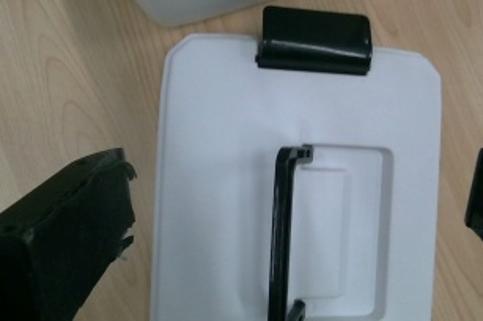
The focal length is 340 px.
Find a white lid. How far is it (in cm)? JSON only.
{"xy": [213, 188], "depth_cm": 20.0}
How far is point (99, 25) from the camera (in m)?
0.22
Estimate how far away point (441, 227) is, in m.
0.25
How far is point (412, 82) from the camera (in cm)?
21.5
